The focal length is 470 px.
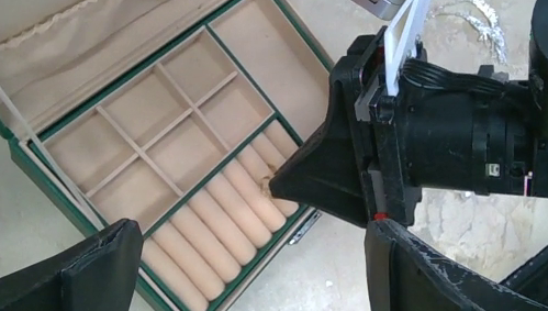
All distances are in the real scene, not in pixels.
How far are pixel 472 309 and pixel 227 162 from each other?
26.9 centimetres

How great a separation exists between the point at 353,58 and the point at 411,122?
0.043 metres

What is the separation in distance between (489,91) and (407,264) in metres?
0.140

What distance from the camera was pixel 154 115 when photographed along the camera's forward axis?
1.094ft

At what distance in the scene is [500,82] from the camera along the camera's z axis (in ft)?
0.719

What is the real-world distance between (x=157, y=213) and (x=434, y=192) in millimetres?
305

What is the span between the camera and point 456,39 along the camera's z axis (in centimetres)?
55.5

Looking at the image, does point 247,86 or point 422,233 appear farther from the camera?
point 422,233

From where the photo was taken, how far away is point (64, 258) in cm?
10.7

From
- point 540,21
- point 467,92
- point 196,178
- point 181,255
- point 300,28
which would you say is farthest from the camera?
point 300,28

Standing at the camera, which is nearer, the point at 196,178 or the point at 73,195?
the point at 73,195

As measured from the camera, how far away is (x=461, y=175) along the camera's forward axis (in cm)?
22.5

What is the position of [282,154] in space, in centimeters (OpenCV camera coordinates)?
(0.7, -0.1, 36.1)

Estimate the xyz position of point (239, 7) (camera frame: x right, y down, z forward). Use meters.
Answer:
(-0.027, -0.117, 0.372)

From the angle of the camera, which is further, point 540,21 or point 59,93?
point 59,93

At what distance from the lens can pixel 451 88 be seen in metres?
0.228

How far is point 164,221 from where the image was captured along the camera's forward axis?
0.311 metres

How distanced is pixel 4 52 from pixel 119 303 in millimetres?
175

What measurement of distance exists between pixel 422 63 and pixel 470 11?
0.404m

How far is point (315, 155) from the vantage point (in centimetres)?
27.7

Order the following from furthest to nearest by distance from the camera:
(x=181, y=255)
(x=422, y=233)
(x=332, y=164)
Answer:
(x=422, y=233) → (x=181, y=255) → (x=332, y=164)

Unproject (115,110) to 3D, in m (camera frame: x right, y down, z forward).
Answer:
(-0.107, -0.031, 0.322)

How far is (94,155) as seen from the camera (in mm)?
312
